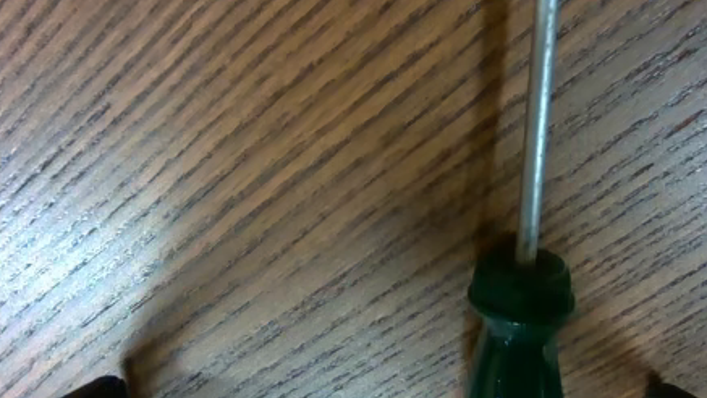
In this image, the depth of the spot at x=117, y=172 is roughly 8.6 cm.
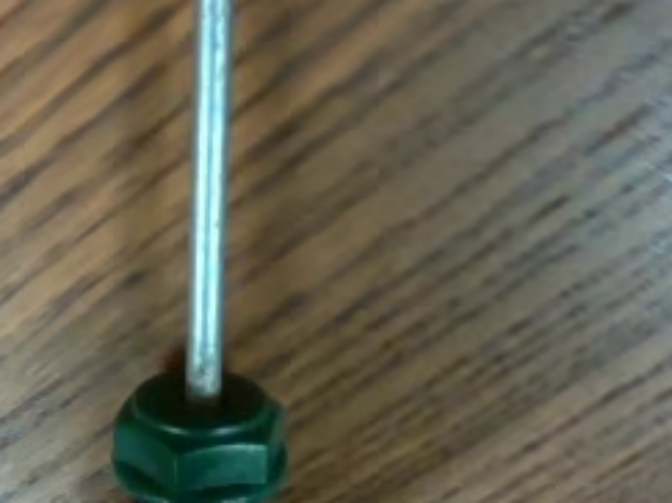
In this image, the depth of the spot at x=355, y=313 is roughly 8.7 cm.
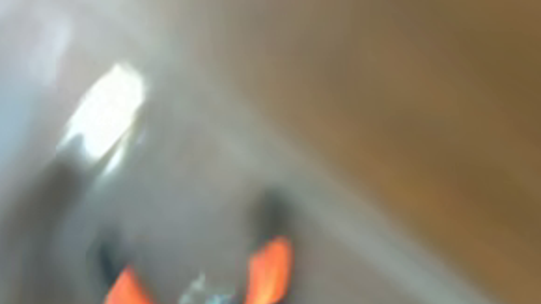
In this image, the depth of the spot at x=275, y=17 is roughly 38.4 cm.
